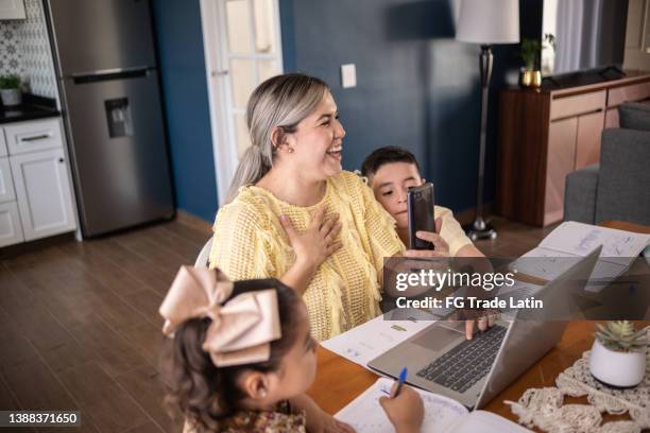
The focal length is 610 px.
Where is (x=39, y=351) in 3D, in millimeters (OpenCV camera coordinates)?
(-1292, 613, 2785)

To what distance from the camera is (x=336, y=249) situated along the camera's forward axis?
1591 millimetres

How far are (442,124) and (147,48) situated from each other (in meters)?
2.02

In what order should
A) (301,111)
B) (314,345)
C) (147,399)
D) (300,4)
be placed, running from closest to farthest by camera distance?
(314,345)
(301,111)
(147,399)
(300,4)

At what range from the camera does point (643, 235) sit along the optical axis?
69.9 inches

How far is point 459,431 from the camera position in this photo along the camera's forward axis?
100 centimetres

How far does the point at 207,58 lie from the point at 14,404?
229 centimetres

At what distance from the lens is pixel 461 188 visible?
13.5ft

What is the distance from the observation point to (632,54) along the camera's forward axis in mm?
5539

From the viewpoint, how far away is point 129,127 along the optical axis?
4.16 meters

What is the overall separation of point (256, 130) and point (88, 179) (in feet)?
9.20

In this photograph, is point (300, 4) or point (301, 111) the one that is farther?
point (300, 4)

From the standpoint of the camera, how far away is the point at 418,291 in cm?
172

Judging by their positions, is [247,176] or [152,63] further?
[152,63]

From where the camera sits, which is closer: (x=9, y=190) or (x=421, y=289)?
(x=421, y=289)

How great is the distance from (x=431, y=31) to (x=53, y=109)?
2.42 metres

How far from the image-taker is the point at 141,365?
103 inches

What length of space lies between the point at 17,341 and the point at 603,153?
2.99 meters

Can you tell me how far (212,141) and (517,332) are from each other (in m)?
3.22

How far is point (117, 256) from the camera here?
12.8ft

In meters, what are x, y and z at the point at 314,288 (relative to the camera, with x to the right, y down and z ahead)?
(-0.03, 0.18, 1.53)

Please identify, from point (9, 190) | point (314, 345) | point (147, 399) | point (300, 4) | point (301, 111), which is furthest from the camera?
point (9, 190)

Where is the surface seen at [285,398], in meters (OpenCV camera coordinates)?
(-0.06, 0.28, 0.96)
